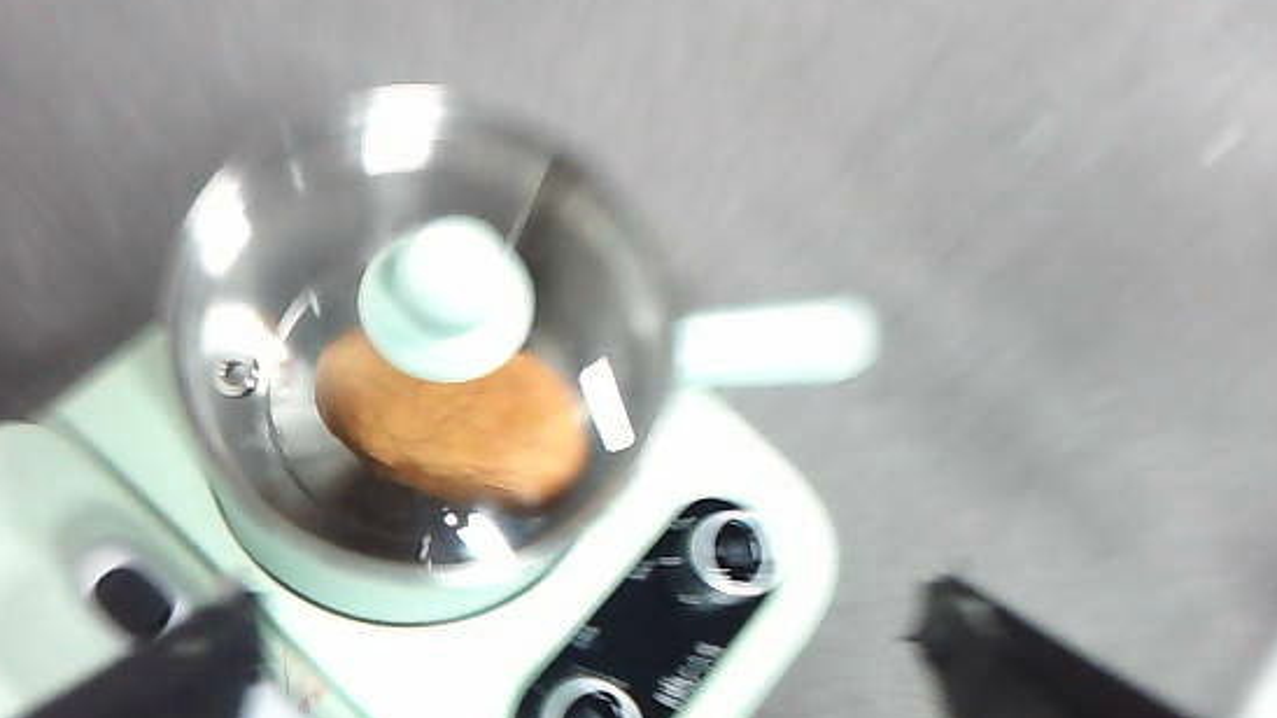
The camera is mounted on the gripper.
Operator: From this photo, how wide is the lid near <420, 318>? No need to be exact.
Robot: 15 cm
